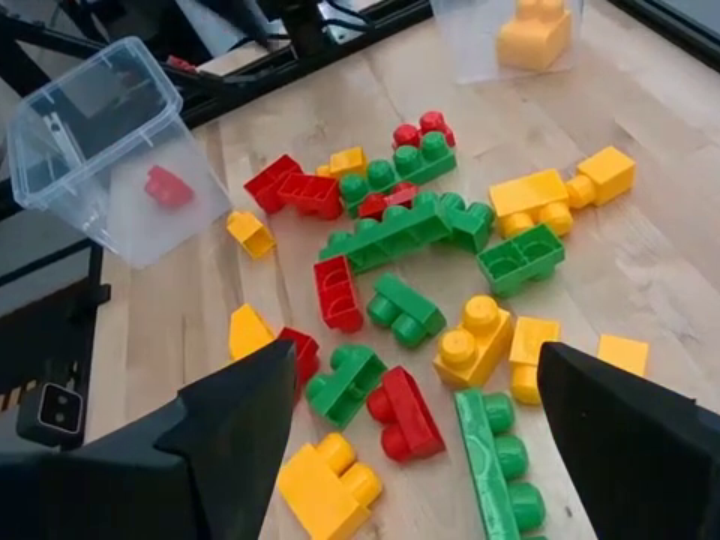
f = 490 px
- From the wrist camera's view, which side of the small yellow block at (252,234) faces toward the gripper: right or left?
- right
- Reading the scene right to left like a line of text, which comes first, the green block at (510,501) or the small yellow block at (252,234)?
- the green block
